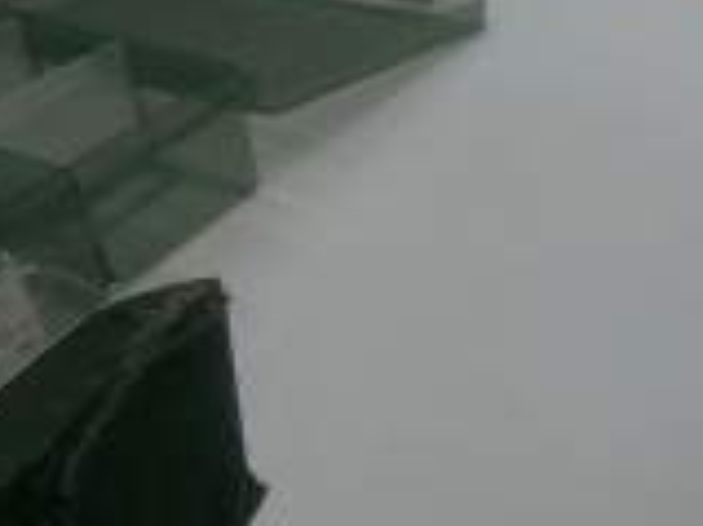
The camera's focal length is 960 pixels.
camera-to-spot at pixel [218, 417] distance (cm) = 10.0
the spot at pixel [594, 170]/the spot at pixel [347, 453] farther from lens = spot at pixel [594, 170]
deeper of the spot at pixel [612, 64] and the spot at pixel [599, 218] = spot at pixel [612, 64]
